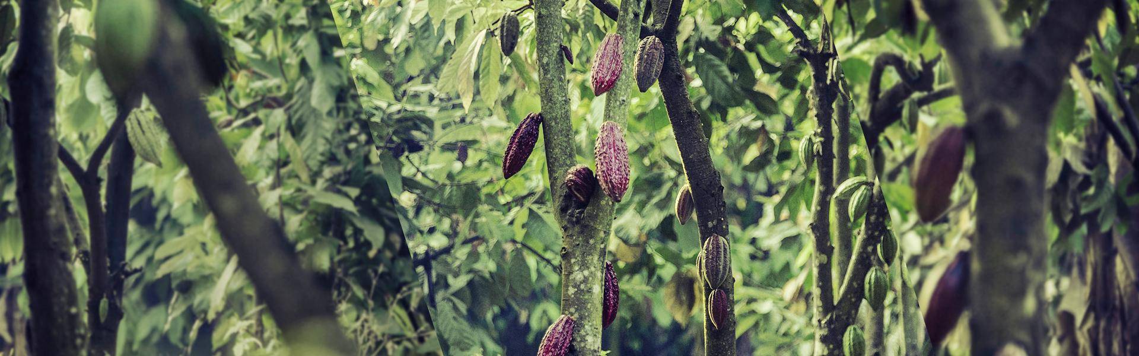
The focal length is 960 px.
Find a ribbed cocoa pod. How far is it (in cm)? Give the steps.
Position in the image: (948, 299)
Edges: (933, 343), (965, 252)
Size in the image = sqrt((965 - 933)^2 + (343 - 252)^2) = 96 px
Actual size: about 18.0 cm
Depth = focal length * actual size / size in the image = 960 * 18.0 / 96 = 180.0 cm
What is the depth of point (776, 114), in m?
2.01
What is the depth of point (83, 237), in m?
1.76
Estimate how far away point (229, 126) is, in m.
1.77
